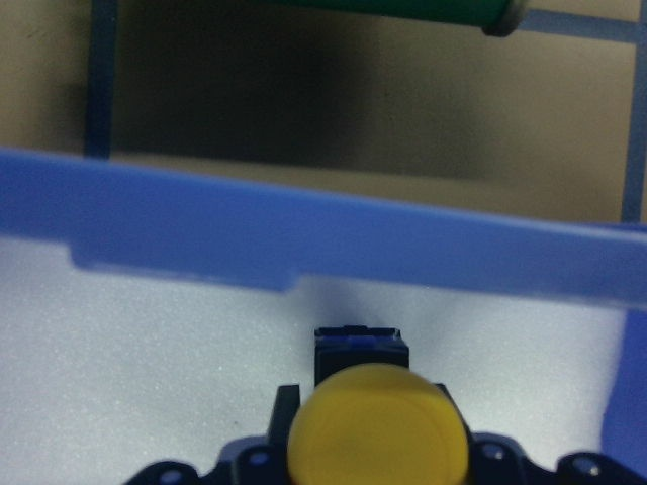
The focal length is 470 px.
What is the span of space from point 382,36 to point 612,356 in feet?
0.54

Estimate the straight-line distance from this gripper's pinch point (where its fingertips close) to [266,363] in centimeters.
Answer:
4.0

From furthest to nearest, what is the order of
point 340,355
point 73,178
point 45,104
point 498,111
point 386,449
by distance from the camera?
1. point 498,111
2. point 45,104
3. point 340,355
4. point 386,449
5. point 73,178

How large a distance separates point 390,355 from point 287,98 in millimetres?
114

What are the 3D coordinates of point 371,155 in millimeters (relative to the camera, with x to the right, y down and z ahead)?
(20, -38, 203)

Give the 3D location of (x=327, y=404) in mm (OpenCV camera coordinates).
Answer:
(0, 39, 112)

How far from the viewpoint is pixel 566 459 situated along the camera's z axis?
0.11 metres

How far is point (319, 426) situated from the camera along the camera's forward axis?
10.9 centimetres

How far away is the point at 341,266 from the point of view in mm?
65

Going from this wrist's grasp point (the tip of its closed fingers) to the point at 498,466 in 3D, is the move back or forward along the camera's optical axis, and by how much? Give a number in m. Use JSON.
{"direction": "back", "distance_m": 0.046}

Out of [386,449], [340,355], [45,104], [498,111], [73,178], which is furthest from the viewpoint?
[498,111]

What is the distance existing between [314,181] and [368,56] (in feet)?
0.19

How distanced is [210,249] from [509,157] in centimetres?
18.1

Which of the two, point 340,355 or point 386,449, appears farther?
point 340,355

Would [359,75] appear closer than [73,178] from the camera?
No

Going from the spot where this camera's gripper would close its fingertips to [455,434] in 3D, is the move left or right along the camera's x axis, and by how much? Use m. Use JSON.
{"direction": "right", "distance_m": 0.019}

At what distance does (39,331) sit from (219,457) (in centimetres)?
9.5

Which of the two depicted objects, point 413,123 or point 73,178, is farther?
point 413,123

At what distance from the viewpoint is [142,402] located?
0.17 m

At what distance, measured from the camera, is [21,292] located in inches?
6.56

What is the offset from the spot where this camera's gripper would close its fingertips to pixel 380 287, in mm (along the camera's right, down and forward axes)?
(10, -40, 23)

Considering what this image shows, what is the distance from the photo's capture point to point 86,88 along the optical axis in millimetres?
190

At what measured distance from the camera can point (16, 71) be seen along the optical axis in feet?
0.61

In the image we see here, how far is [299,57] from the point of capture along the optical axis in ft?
0.65

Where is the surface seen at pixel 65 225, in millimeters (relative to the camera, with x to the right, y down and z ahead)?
(-34, -2, 61)

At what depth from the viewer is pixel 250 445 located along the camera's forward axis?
0.12 m

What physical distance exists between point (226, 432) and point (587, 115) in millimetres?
207
